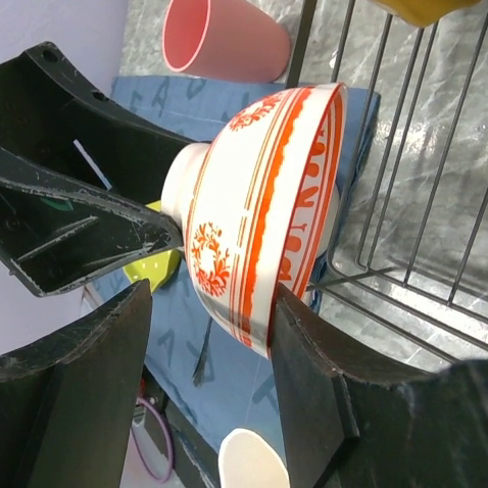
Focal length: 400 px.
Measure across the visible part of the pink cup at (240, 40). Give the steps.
Physical size ≈ 11.9 cm
Opposite edges: (162, 40), (289, 40)
Apparent size = 289 − 162 = 127 px
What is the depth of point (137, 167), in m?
0.22
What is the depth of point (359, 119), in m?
0.32
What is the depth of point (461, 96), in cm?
26.2
